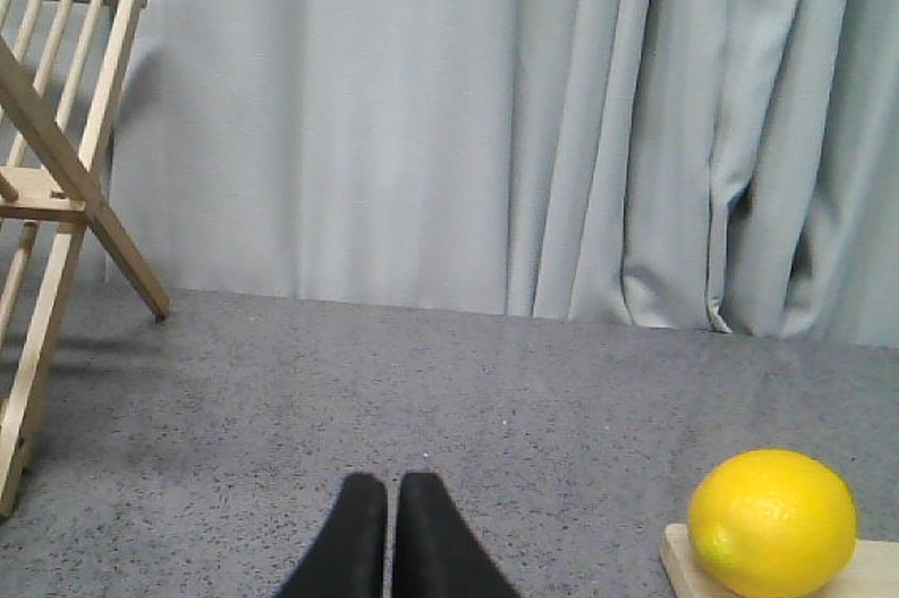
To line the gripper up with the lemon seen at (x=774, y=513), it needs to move 6.7 in to the right.
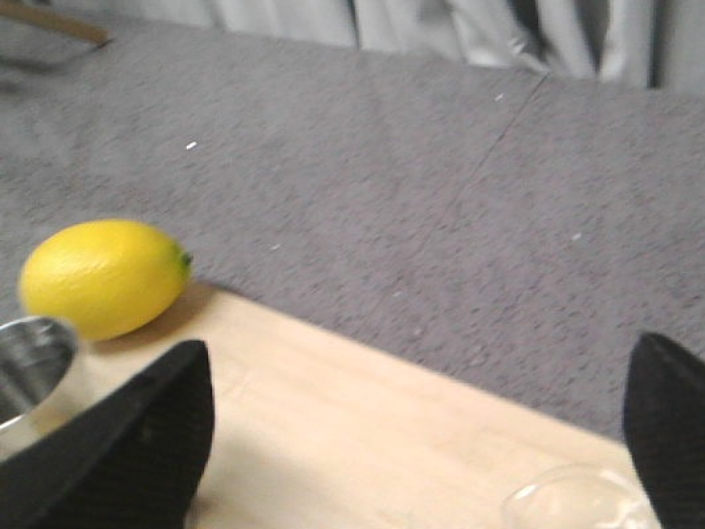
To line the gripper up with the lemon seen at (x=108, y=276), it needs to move 6.4 in to the left.
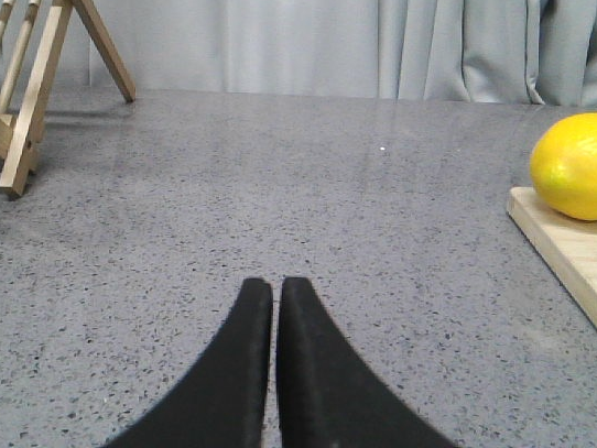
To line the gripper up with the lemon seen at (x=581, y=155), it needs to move 6.9 in to the right.
